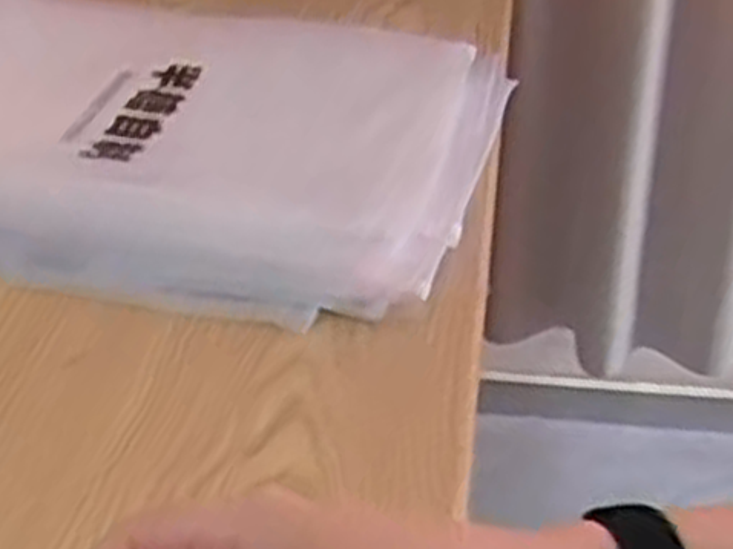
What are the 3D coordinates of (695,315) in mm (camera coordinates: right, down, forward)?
(413, 51, 1533)

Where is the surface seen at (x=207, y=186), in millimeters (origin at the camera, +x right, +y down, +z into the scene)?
(-93, -52, 711)

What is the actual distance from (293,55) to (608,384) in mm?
955

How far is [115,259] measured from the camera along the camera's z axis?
0.66 metres

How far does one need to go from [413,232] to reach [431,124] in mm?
121

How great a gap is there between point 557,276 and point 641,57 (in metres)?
0.38

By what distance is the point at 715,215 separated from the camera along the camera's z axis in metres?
1.35

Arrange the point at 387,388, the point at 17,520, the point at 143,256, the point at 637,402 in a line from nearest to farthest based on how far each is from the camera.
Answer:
the point at 17,520 < the point at 387,388 < the point at 143,256 < the point at 637,402

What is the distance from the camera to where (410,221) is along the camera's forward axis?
2.299 ft

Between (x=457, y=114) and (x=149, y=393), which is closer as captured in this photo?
(x=149, y=393)

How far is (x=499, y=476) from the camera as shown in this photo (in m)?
1.87

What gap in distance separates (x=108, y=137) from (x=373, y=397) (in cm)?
30.0

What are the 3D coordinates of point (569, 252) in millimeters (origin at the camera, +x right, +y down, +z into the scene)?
(256, -28, 1539)

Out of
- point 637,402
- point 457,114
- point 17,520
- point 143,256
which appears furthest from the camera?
point 637,402

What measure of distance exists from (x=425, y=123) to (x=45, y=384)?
1.018 ft

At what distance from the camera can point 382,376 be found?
0.60 m

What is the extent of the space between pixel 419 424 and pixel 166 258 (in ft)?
0.59

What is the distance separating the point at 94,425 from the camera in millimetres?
582

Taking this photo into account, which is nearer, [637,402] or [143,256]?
[143,256]

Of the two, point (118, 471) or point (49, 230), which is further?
point (49, 230)

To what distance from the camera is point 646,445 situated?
1.80 metres

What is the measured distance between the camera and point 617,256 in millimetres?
1504

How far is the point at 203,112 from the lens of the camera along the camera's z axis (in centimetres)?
81.0
